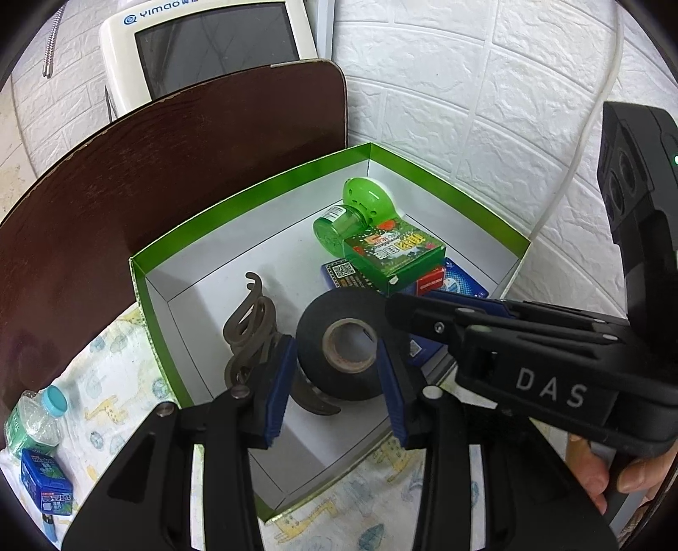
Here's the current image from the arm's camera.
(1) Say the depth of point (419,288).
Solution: ~18.8 centimeters
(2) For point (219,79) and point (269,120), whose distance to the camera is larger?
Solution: Point (269,120)
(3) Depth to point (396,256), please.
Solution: ~18.0 centimeters
